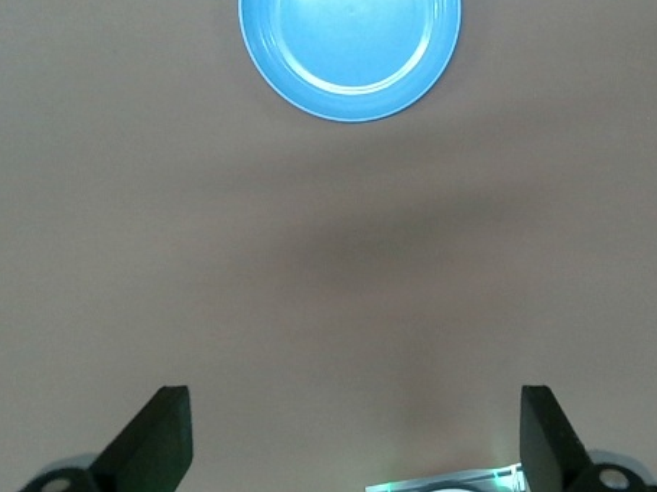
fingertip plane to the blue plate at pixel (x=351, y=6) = 37 cm
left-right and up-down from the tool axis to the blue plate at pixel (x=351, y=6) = left: 3 cm; up: 20 cm
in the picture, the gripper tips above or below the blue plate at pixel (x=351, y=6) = below
